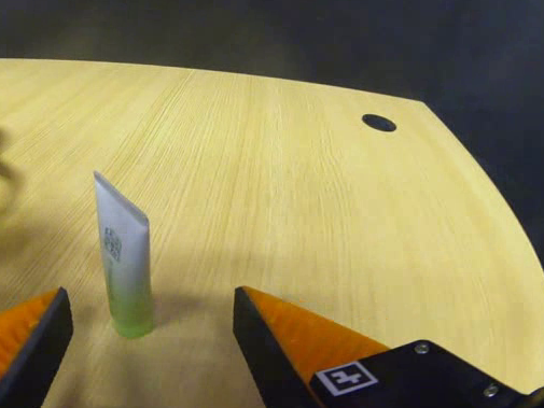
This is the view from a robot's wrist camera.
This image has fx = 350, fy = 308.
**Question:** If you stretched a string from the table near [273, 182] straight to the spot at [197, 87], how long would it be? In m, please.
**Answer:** Just about 0.251 m.

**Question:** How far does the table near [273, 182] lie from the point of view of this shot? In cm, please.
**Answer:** 33.5 cm or so.

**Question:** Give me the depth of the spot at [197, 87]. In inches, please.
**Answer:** The camera is 19.0 in from the spot at [197, 87].

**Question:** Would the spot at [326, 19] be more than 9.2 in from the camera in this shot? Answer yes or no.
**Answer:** Yes.

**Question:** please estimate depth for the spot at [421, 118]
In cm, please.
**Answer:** About 51.5 cm.

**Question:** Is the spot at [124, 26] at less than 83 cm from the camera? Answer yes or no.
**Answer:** Yes.

